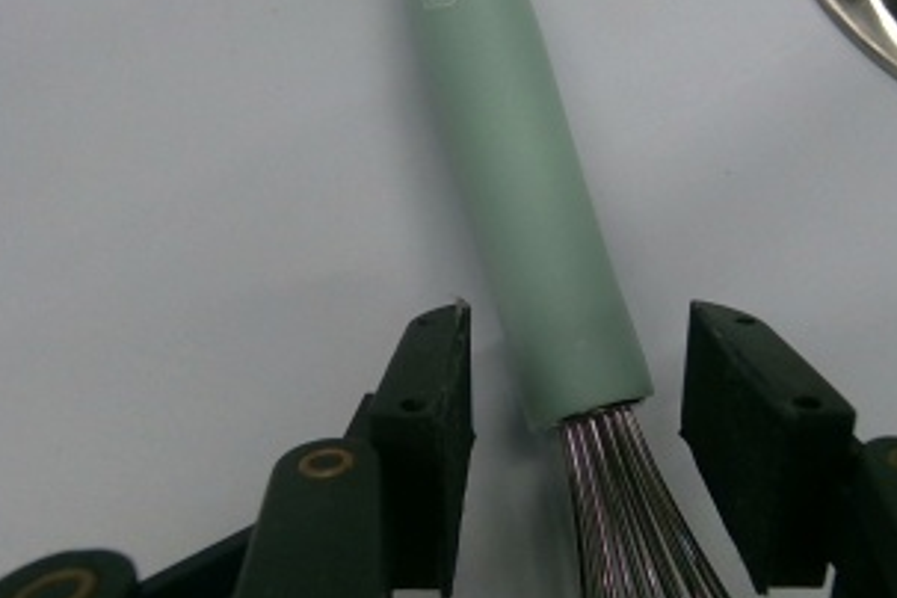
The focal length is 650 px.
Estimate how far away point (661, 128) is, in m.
0.145
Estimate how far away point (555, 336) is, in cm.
9.2
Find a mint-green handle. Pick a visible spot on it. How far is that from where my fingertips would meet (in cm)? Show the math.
Where the fingertips would meet: at (567, 362), depth ≈ 11.4 cm
Mint-green handle: at (578, 359), depth ≈ 9.0 cm
Forward = object depth − fingertip depth = 9.0 − 11.4 = -2.4 cm
Right of the fingertips ≈ 0.0 cm
Down from the fingertips ≈ -0.2 cm
Total distance = √(forward² + right² + down²) = √((-2.4)² + 0.0² + (-0.2)²) = 2.4 cm
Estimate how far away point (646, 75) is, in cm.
14.7
